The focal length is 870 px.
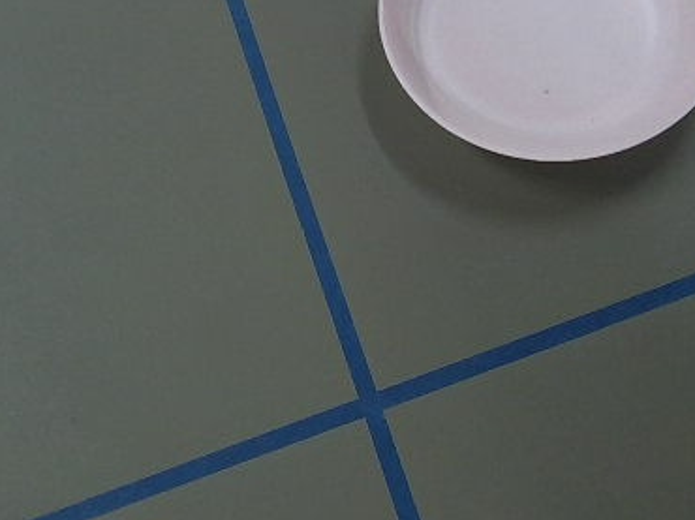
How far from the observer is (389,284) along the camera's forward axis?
0.483 metres

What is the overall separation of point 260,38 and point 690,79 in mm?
257

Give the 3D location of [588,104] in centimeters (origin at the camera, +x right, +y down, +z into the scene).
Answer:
(13.9, -9.0, 49.3)

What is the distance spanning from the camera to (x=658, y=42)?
1.632 feet

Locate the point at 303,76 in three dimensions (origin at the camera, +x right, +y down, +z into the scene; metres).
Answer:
(-0.027, -0.112, 0.527)

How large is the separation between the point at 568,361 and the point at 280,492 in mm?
164

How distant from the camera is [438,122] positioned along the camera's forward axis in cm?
50.6

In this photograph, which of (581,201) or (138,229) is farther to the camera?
(138,229)

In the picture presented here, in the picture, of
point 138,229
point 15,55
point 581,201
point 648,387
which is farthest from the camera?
point 15,55

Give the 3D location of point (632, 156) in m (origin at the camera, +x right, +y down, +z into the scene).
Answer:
(0.161, -0.058, 0.484)

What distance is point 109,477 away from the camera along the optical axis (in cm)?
47.4

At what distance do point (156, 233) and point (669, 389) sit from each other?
0.294 m

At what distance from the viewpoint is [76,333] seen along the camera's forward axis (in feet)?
1.639

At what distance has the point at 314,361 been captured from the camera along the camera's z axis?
0.477 m

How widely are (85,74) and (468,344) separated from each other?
29.2 cm

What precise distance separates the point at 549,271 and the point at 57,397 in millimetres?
278

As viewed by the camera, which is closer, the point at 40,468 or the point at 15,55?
the point at 40,468

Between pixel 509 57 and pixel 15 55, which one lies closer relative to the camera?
pixel 509 57

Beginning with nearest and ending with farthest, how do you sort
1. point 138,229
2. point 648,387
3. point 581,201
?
1. point 648,387
2. point 581,201
3. point 138,229

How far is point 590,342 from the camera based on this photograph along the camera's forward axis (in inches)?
18.07

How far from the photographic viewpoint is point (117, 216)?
517 millimetres

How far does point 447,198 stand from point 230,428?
17.3 centimetres

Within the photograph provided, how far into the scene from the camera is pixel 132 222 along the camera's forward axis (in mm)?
515
